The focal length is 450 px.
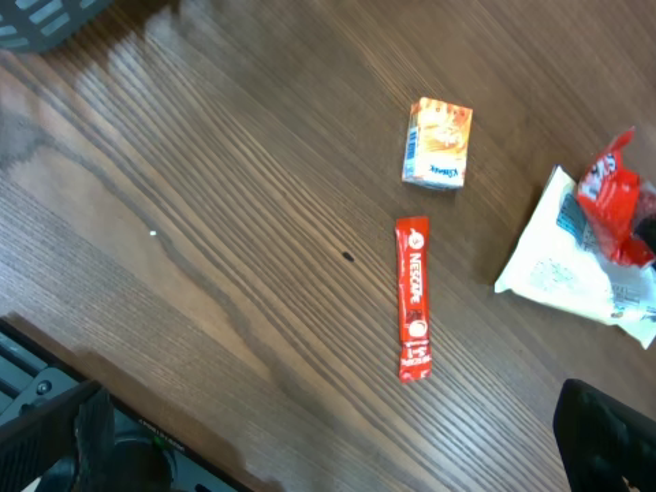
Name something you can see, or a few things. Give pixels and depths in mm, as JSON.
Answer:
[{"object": "packet", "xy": [614, 198], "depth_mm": 397}]

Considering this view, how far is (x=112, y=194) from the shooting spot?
0.350 meters

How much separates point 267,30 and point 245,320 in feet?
0.814

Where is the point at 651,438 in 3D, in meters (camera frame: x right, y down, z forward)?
(0.050, 0.030, 0.067)

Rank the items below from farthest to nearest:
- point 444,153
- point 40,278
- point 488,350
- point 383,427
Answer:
point 488,350
point 383,427
point 444,153
point 40,278

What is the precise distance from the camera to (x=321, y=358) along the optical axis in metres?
0.404

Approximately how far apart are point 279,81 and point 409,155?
0.132 metres

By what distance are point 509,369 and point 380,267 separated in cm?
18.4

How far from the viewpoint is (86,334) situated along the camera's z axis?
34.9 centimetres

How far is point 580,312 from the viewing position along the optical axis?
44.2 cm

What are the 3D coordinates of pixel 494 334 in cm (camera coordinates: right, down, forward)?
(17.1, 9.1, 45.4)

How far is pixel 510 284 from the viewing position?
0.423 meters

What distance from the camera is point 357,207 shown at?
40.6cm

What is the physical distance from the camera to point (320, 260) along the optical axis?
1.309ft

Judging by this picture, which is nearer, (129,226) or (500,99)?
(129,226)

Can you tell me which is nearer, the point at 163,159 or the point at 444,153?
the point at 163,159

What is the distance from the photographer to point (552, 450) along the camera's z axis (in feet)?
1.582

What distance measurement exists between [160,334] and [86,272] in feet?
0.245
